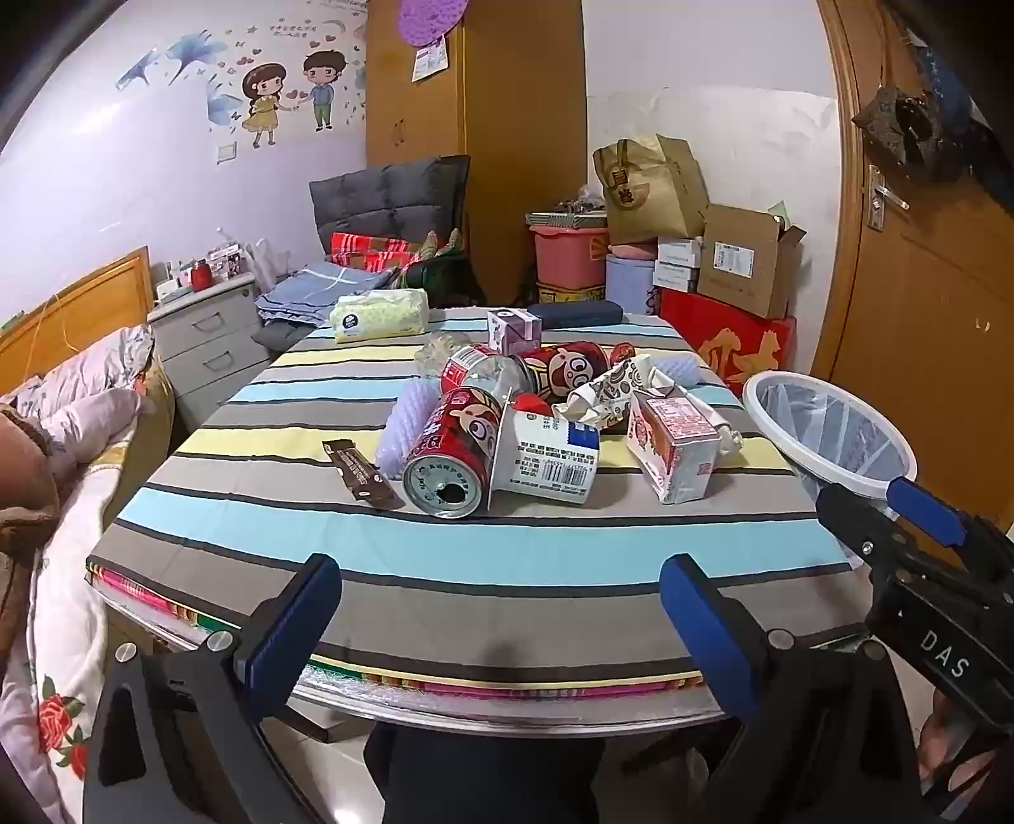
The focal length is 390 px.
### From the camera's view, which of left or right makes the statement 'the white cup lies to the ___ of the brown wrapper' untrue?
left

### After a left-right flip of the picture, where would the white cup sit relative to the brown wrapper: left or right?
left

